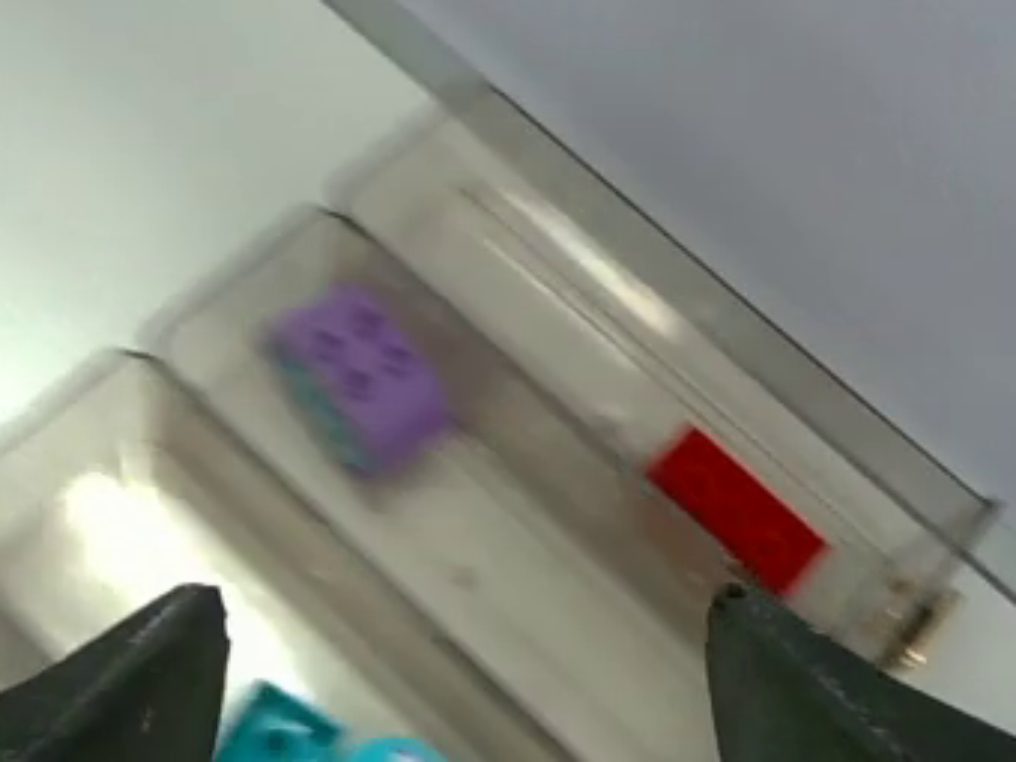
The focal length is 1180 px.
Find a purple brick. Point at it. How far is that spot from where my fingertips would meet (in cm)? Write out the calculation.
Where the fingertips would meet: at (461, 611), depth ≈ 14.9 cm
Purple brick: at (369, 392), depth ≈ 37.1 cm
Ahead = object depth - fingertip depth = 37.1 - 14.9 = 22.2 cm
Right of the fingertips ≈ -2.9 cm
Down from the fingertips ≈ -3.8 cm
Distance = √(ahead² + right² + down²) = √(22.2² + (-2.9)² + (-3.8)²) = 22.7 cm
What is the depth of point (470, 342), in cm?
37.1
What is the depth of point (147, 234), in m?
0.429
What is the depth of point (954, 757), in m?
0.088
